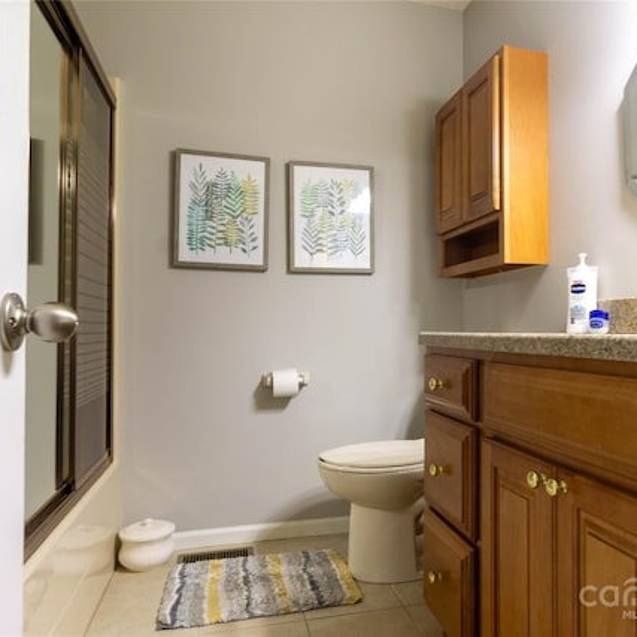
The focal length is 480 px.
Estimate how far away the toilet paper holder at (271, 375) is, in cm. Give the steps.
Opposite edges: (261, 377), (309, 379)
Physical span: about 21.4 cm
Span in pixels = sqrt((309 - 261)^2 + (379 - 377)^2) = 48 px
Depth = focal length * physical span / span in pixels = 480 * 21.4 / 48 = 214.0 cm
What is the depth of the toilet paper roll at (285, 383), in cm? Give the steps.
Opposite edges: (272, 380), (303, 380)
Physical span: about 13.6 cm
Span in pixels = 303 - 272 = 31 px
Depth = focal length * physical span / span in pixels = 480 * 13.6 / 31 = 210.6 cm
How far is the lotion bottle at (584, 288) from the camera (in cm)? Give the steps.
Opposite edges: (582, 252), (581, 334)
Physical span: about 25.7 cm
Span in pixels = sqrt((582 - 581)^2 + (334 - 252)^2) = 82 px
Depth = focal length * physical span / span in pixels = 480 * 25.7 / 82 = 150.4 cm
